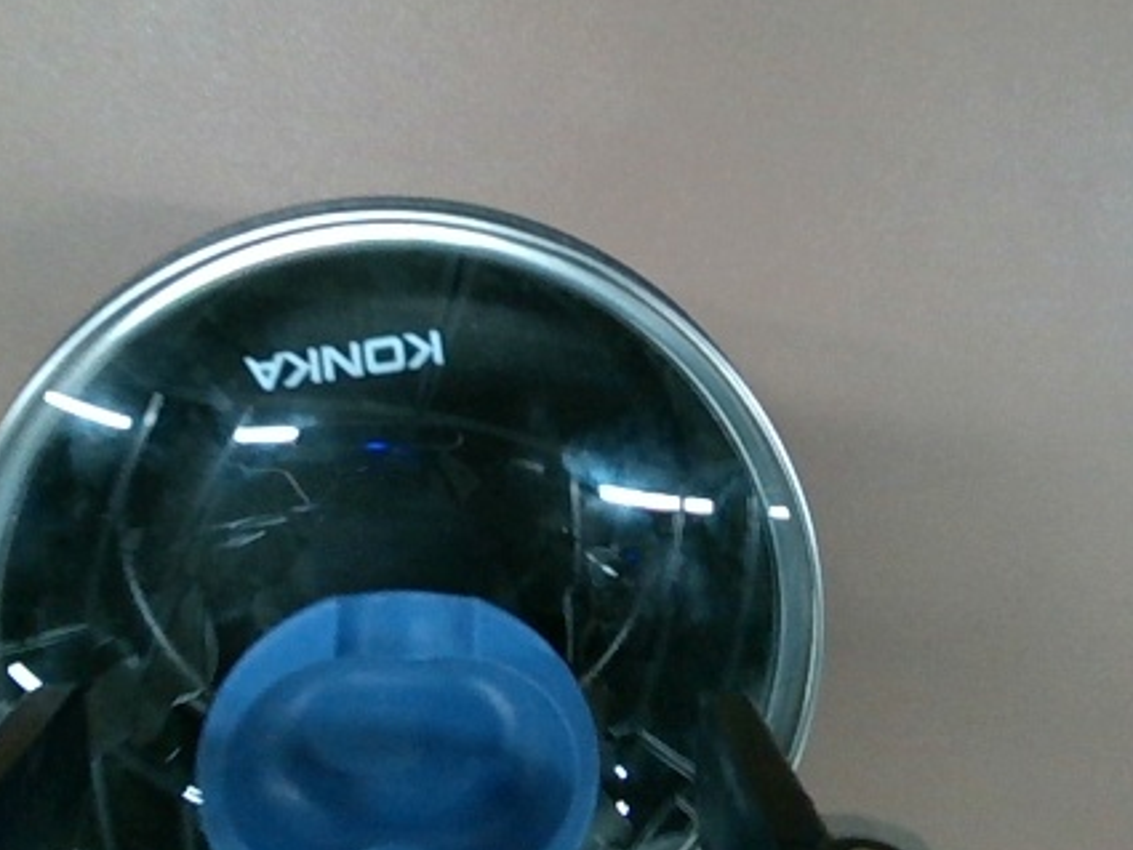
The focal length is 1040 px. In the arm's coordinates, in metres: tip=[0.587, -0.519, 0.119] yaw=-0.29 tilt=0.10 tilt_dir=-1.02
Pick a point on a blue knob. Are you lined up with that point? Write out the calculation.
Blue knob: at (403, 747)
Going straight down, the gripper lands at: (396, 711)
Gap right in the image ≈ 0.001 m
Gap up in the image ≈ -0.002 m
Image right, in the arm's axes = (cos(yaw), sin(yaw)) = (cos(-0.29), sin(-0.29)) = (0.958, -0.286)
Image up, in the arm's axes = (-sin(yaw), cos(yaw)) = (0.286, 0.958)
Move = gap right × image right + gap up × image up = 0.001 × (0.958, -0.286) + (-0.002) × (0.286, 0.958) = (0.000, -0.002) m
Target = tip + move = (0.587, -0.519) + (0.000, -0.002) = (0.587, -0.521) m
Length of the move = √(0.000² + (-0.002)²) = 0.002 m
Lined up (within 0.02 m)? 0.002 < 0.02, so yes
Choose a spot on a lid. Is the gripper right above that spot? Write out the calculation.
Lid: at (403, 443)
Going straight down, the gripper lands at: (396, 711)
Gap right in the image ≈ 0.002 m
Gap up in the image ≈ 0.037 m
Image right, in the arm's axes = (cos(yaw), sin(yaw)) = (cos(-0.29), sin(-0.29)) = (0.958, -0.286)
Image up, in the arm's axes = (-sin(yaw), cos(yaw)) = (0.286, 0.958)
Move = gap right × image right + gap up × image up = 0.002 × (0.958, -0.286) + 0.037 × (0.286, 0.958) = (0.012, 0.035) m
Target = tip + move = (0.587, -0.519) + (0.012, 0.035) = (0.599, -0.484) m
Length of the move = √(0.012² + 0.035²) = 0.037 m
Lined up (within 0.02 m)? 0.037 ≥ 0.02, so no
